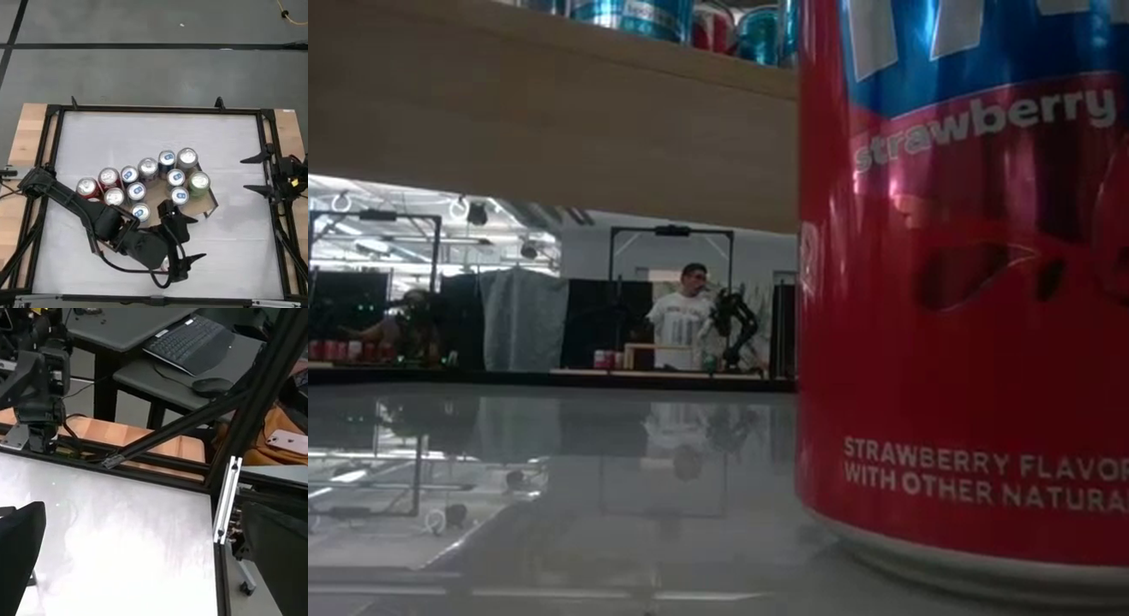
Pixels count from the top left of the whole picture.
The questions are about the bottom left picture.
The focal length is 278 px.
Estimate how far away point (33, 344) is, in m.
0.338
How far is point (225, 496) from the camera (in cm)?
47.7
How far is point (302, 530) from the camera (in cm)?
7.7
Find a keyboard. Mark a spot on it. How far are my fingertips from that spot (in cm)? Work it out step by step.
Where the fingertips would meet: at (141, 513), depth ≈ 11.0 cm
Keyboard: at (187, 342), depth ≈ 85.4 cm
Ahead = object depth - fingertip depth = 85.4 - 11.0 = 74.4 cm
Right of the fingertips ≈ 21.1 cm
Down from the fingertips ≈ -39.8 cm
Distance = √(ahead² + right² + down²) = √(74.4² + 21.1² + (-39.8)²) = 87.0 cm
